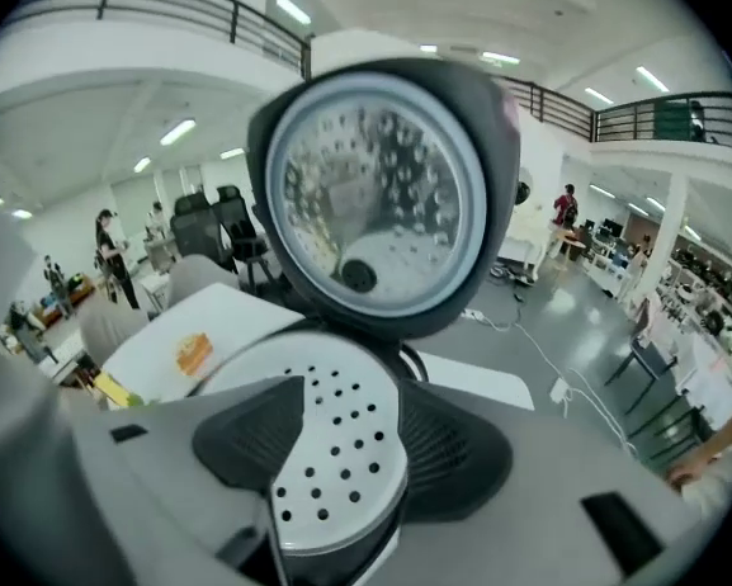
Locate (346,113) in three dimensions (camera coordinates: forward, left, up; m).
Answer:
(0.131, 0.014, 0.158)

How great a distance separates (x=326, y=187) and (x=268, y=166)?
0.077 m

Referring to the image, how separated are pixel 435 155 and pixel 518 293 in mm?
2752

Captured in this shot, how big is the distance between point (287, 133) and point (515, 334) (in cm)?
210.1

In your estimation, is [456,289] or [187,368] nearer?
[456,289]

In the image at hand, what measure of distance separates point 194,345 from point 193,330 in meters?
0.178

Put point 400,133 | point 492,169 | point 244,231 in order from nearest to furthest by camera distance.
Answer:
point 492,169
point 400,133
point 244,231

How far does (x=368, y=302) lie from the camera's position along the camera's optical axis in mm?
244

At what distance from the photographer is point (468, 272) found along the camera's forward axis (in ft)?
0.542

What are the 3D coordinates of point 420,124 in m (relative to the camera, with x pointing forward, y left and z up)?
(0.118, -0.044, 0.130)

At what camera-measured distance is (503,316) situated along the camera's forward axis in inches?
69.07

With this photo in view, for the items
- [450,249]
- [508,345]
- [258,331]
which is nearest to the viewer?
[450,249]

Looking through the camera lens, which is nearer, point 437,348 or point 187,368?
point 187,368

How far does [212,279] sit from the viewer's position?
38.16 inches

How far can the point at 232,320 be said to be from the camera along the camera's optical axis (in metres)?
0.544

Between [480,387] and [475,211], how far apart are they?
422 mm

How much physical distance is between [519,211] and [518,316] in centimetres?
181.0

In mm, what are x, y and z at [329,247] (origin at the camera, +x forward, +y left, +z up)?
(228, 45, 55)

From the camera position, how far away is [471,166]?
117mm

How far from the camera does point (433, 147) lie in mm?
126

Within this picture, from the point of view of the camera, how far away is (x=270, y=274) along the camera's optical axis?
1383mm

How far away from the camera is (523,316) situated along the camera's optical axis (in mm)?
1749

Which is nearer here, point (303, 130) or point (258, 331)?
point (303, 130)
